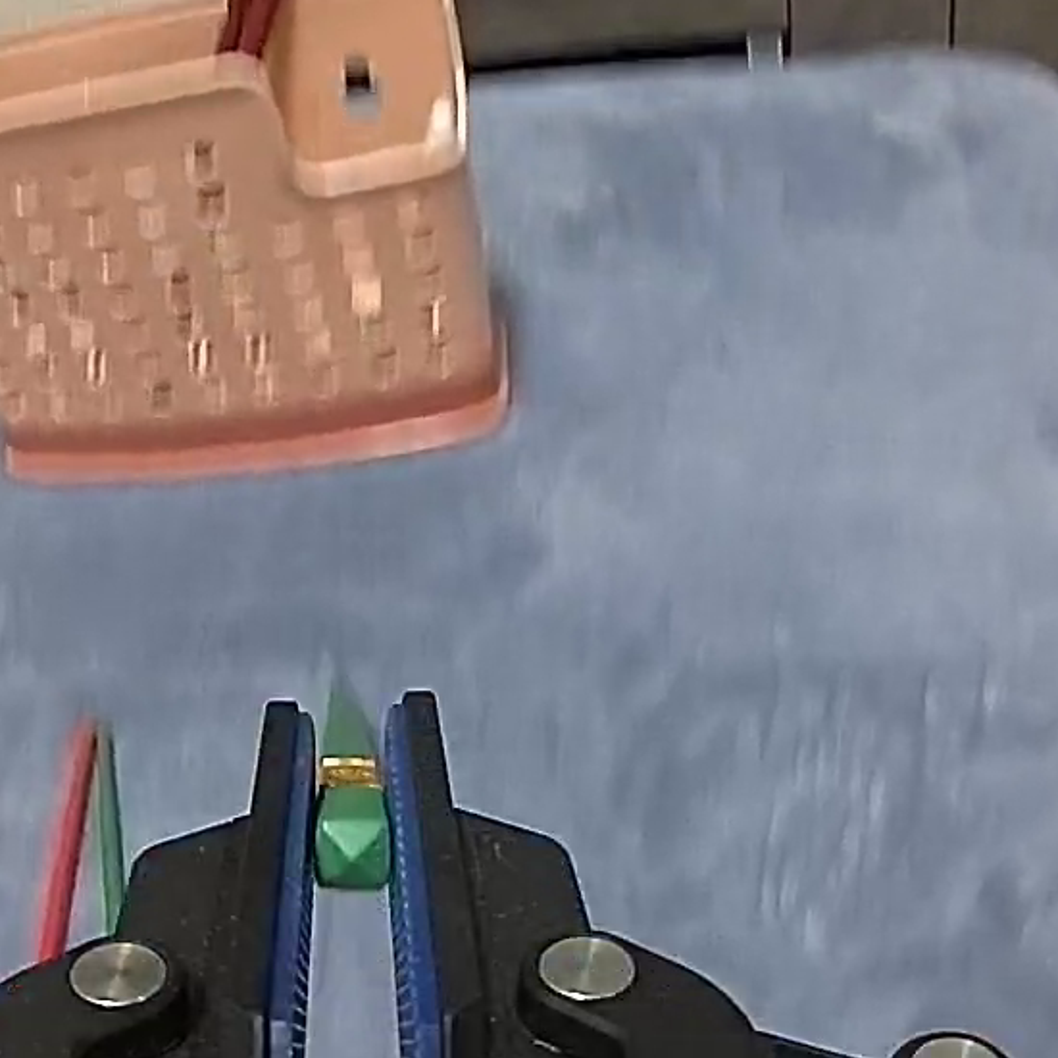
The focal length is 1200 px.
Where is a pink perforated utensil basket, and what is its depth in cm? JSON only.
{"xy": [191, 260], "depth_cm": 35.9}
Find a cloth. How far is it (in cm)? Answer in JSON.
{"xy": [918, 626], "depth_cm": 30.7}
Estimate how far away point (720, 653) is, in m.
0.316
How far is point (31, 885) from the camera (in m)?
0.304
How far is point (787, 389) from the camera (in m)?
0.386
